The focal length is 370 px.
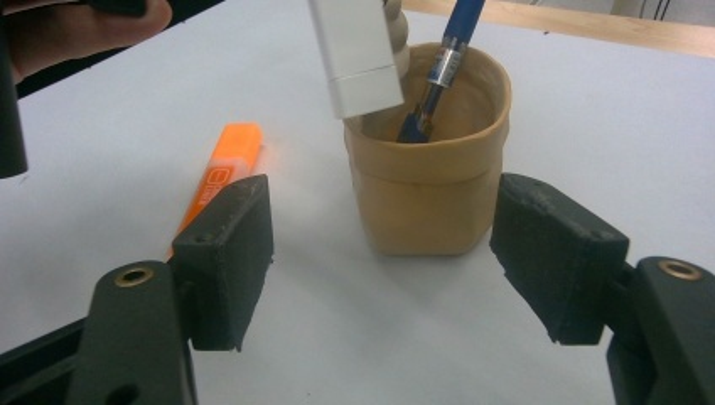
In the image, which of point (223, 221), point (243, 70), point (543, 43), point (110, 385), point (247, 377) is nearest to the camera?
point (110, 385)

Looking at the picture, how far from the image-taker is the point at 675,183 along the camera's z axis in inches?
7.71

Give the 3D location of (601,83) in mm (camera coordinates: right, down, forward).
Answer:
(175, -85, 261)

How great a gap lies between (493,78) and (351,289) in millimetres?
115

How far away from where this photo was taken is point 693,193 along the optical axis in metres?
0.190

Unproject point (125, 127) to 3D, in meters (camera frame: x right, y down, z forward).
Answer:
(-0.196, -0.063, 0.308)

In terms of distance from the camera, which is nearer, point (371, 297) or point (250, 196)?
point (250, 196)

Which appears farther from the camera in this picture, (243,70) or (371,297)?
(243,70)

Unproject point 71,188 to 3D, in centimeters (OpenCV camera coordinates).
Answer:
(-20.6, -1.0, 26.2)

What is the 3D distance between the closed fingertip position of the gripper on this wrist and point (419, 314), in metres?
0.072

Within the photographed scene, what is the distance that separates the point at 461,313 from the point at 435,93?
9.9 centimetres

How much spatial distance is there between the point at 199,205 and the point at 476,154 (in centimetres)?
15.4

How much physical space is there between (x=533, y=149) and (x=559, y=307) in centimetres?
17.2

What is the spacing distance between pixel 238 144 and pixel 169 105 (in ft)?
0.426

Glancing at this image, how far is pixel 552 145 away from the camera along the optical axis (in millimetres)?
227

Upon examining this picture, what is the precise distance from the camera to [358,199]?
0.167m

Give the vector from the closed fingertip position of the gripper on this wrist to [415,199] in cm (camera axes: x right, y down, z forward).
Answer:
(1.5, -0.7, 3.5)

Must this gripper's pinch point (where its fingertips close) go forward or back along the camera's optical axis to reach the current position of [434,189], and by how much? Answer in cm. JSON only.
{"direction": "forward", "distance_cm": 2.9}

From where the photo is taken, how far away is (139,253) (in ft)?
0.695

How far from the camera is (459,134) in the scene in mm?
189

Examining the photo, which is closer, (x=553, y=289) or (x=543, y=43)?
(x=553, y=289)

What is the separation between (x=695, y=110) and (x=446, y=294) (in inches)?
8.17

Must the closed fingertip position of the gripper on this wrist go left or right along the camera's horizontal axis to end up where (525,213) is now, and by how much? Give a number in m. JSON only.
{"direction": "right", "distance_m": 0.032}

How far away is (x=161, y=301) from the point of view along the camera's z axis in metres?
0.060

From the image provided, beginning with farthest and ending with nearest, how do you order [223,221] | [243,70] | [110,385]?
[243,70] > [223,221] > [110,385]

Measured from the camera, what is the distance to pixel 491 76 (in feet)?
0.508

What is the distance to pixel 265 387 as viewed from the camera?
0.153 m
